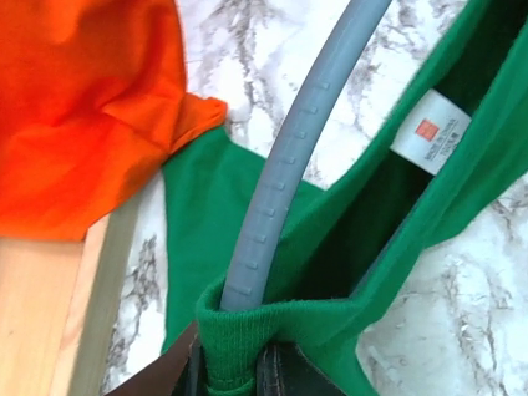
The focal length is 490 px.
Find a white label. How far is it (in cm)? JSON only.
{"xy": [430, 133], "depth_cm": 17.5}
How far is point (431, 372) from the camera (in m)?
0.390
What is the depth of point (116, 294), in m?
0.432
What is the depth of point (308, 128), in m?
0.109
